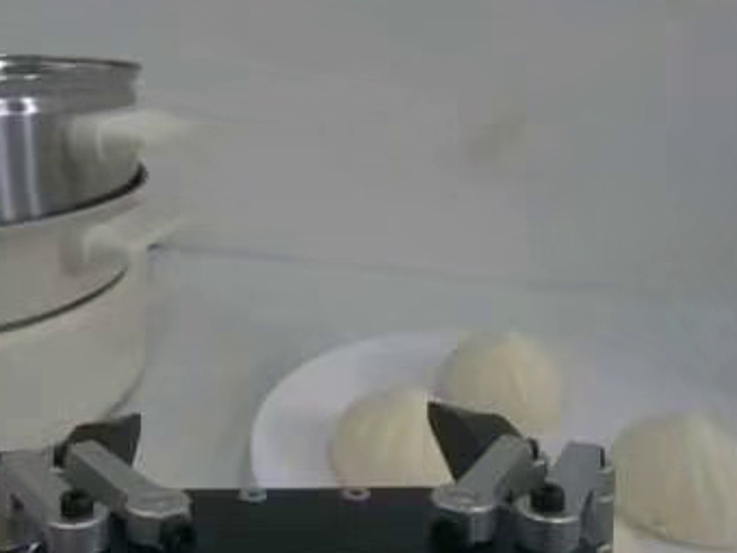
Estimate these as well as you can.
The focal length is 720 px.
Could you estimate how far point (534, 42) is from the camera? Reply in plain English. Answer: The range from the camera to point (534, 42) is 27.1 inches.
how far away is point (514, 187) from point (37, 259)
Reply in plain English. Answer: The distance of point (37, 259) from point (514, 187) is about 19.6 inches.
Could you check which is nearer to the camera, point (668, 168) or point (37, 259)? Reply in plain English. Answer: Between point (668, 168) and point (37, 259), the one more in the foreground is point (37, 259).
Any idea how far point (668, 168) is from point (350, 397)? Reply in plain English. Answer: The segment joining point (668, 168) and point (350, 397) has a length of 16.3 inches.
